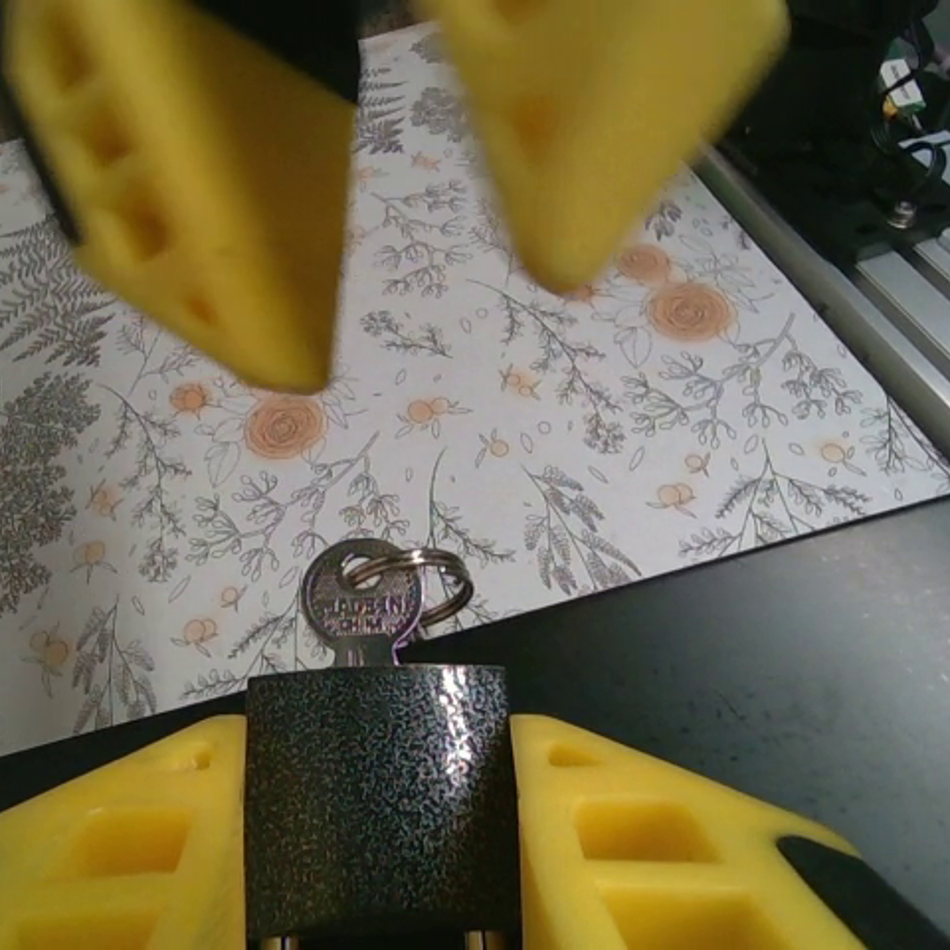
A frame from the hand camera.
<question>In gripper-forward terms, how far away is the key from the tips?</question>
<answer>1.5 cm</answer>
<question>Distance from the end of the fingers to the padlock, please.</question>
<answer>1.2 cm</answer>
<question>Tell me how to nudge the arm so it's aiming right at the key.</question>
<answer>0.2 cm left / 1.4 cm up</answer>
